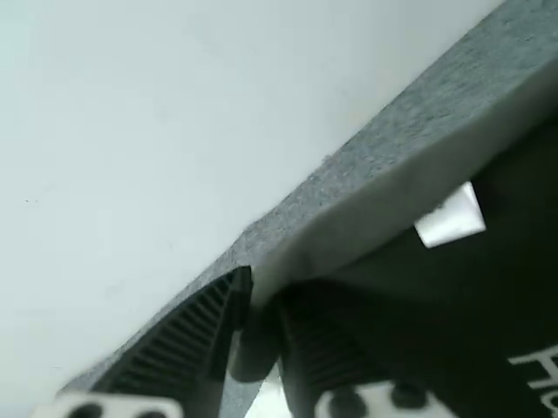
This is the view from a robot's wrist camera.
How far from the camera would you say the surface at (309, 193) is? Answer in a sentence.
Seen from the camera, the surface at (309, 193) lies at a depth of 39.2 cm.
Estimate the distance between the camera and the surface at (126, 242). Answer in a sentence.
The surface at (126, 242) has a depth from the camera of 39.9 cm.
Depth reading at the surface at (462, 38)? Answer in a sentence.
In this image, the depth of the surface at (462, 38) is roughly 35.4 cm.
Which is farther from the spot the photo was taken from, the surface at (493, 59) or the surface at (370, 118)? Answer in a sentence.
Comparing how far the surface at (493, 59) and the surface at (370, 118) are from the camera, the farther is the surface at (370, 118).
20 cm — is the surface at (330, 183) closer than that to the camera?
no
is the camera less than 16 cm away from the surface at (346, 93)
no
